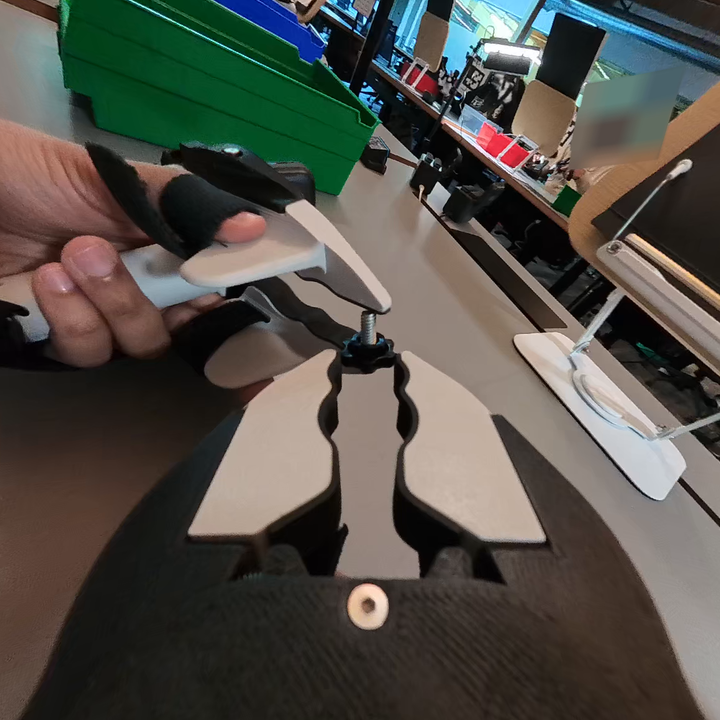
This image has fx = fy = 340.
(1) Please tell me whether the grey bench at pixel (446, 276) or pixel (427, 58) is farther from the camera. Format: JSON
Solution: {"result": "pixel (427, 58)"}
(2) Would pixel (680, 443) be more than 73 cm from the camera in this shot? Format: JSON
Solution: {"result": false}
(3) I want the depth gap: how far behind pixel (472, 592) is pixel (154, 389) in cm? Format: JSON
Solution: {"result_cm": 13.3}
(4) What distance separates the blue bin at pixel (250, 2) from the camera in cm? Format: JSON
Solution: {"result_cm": 59.3}
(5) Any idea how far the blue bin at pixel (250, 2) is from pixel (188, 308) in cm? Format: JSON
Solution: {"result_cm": 71.9}
